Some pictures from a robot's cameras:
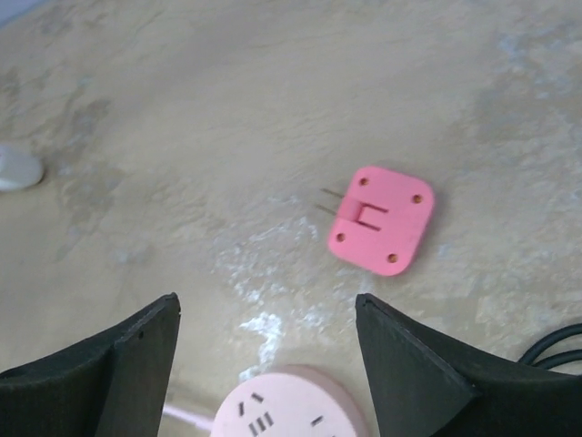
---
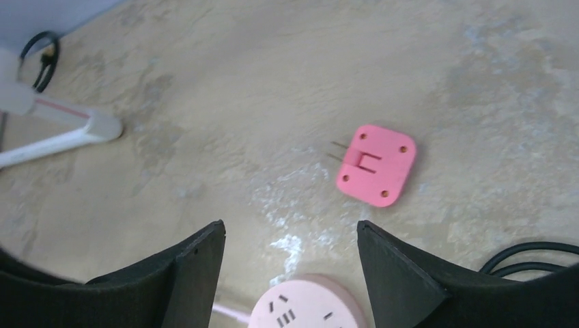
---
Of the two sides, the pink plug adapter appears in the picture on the right.
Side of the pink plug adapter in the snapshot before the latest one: right.
